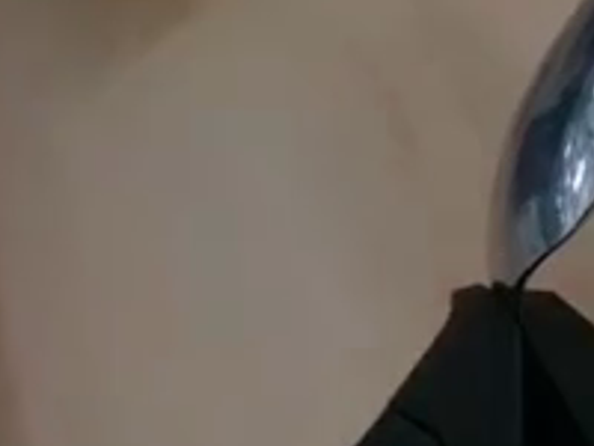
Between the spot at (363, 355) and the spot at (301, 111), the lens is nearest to the spot at (363, 355).
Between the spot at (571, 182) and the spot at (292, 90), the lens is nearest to the spot at (571, 182).
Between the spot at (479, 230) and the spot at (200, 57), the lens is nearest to the spot at (479, 230).
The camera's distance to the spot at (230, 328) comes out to 19.6 centimetres.
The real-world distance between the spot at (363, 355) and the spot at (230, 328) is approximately 2.9 centimetres.
